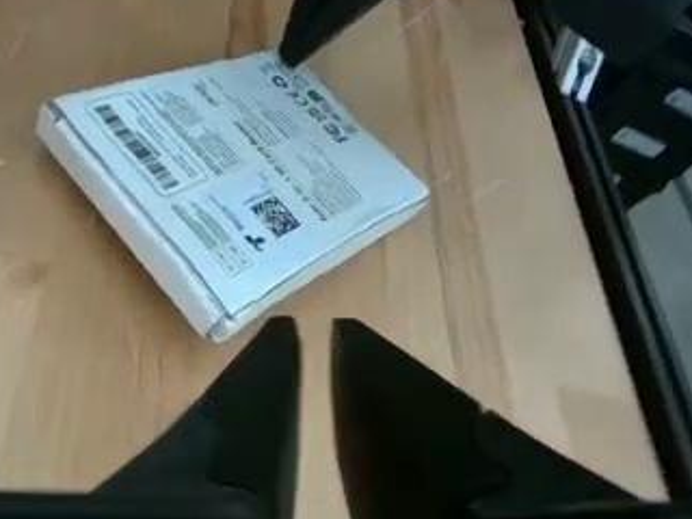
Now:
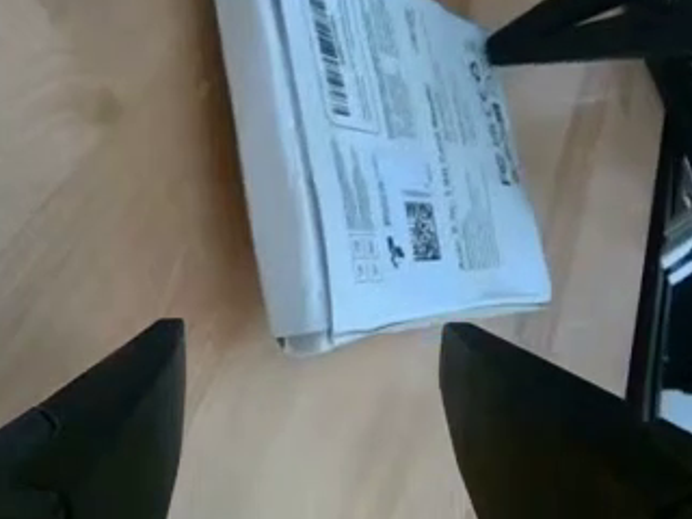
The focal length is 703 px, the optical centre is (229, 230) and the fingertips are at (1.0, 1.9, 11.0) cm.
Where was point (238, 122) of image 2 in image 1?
[116, 228]
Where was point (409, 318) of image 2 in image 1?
[291, 274]
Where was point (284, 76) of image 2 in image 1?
[120, 190]
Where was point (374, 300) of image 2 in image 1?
[253, 279]
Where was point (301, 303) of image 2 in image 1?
[202, 309]
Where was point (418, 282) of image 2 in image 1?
[287, 249]
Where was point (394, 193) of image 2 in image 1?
[238, 207]
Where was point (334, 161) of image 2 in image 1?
[179, 216]
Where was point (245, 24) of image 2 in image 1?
[85, 175]
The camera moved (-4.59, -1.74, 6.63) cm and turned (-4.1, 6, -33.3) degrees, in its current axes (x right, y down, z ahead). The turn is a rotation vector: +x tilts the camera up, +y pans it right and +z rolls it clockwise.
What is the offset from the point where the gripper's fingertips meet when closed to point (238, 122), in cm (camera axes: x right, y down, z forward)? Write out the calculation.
In image 1: (116, 228)
Lens distortion: small
Corrected for the turn = (116, 228) rotated by (4.1, -6, 33.3) degrees = (77, 95)
Disparity in x = 77 - 238 = -161 px
Pixels from centre = 77 - 229 = -152 px
Depth = (focal length * move right - pixels from centre * move ahead) / disparity = (703 * (-4.59) - (-152) * 6.63) / (-161) = (-3226.77 - (-1007.76)) / (-161) = -2219.01 / (-161) = 13.8 cm
Right of the camera = (x - centre x) * depth / focal length = (238 - 229) * 13.8 / 703 = 0.2 cm
Down from the camera = (y - centre y) * depth / focal length = (122 - 230) * 13.8 / 703 = -2.1 cm
Offset = (right, down, depth) - fingertips = (0.2, -2.1, 13.8) - (1.0, 1.9, 11.0) = (-0.8, -4.0, 2.8) cm
Is that point where the fingertips would close? no
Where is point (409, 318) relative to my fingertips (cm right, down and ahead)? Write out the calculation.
In image 1: (291, 274)
Lens distortion: small
Corrected for the turn = (291, 274) rotated by (4.1, -6, 33.3) degrees = (201, 232)
Disparity in x = 201 - 409 = -208 px
Pixels from centre = 201 - 229 = -28 px
Depth = (focal length * move right - pixels from centre * move ahead) / disparity = (703 * (-4.59) - (-28) * 6.63) / (-208) = (-3226.77 - (-185.64)) / (-208) = -3041.13 / (-208) = 14.6 cm
Right of the camera = (x - centre x) * depth / focal length = (409 - 229) * 14.6 / 703 = 3.7 cm
Down from the camera = (y - centre y) * depth / focal length = (318 - 230) * 14.6 / 703 = 1.8 cm
Offset = (right, down, depth) - fingertips = (3.7, 1.8, 14.6) - (1.0, 1.9, 11.0) = (2.7, -0.1, 3.6) cm
Is that point where the fingertips would close? no
